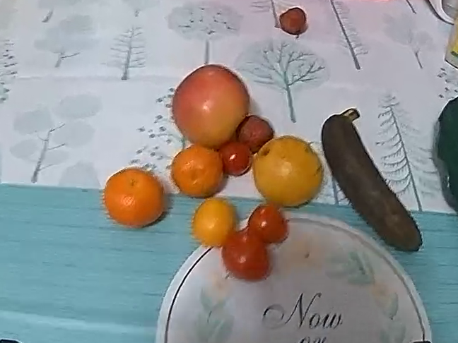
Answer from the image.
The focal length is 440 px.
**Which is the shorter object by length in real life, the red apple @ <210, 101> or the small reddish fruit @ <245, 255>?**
the small reddish fruit

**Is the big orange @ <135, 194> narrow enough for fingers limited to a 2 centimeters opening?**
no

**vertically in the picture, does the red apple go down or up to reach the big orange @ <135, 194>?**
down

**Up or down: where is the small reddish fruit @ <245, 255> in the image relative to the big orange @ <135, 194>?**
down

